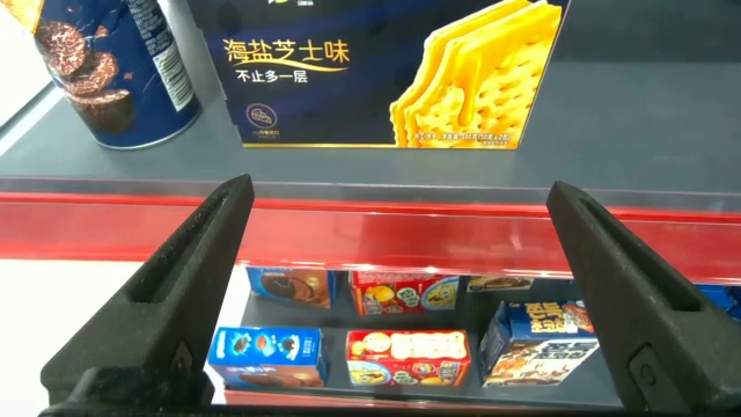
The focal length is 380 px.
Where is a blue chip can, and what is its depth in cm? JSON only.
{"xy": [107, 44], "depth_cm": 17.9}
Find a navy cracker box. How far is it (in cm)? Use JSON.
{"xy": [359, 73], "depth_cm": 18.0}
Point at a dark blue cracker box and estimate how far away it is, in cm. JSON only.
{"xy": [261, 357], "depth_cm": 45.7}
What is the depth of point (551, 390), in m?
0.496
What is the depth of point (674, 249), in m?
0.193
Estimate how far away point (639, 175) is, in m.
0.203
